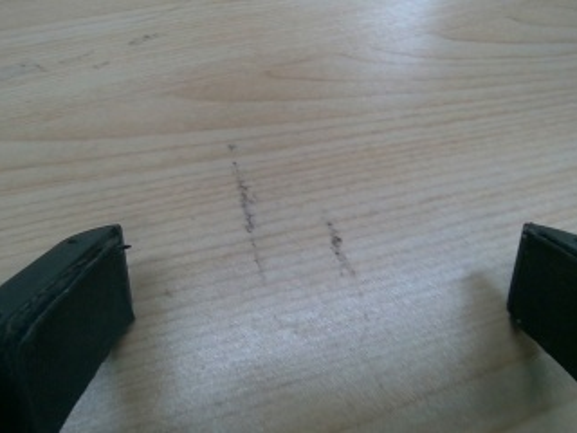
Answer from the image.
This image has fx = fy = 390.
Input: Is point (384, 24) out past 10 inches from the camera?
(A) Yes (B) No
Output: B
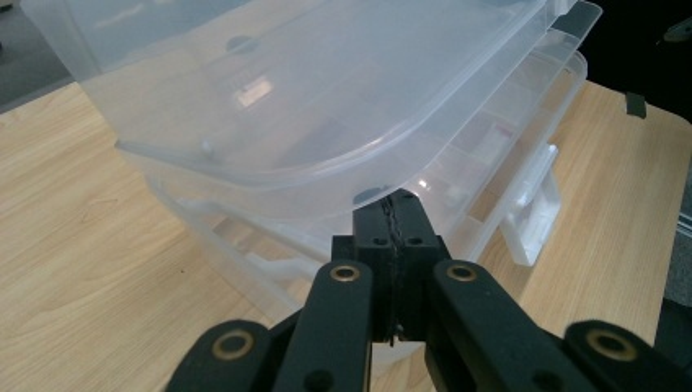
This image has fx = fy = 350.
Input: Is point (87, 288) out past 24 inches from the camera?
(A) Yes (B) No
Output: B
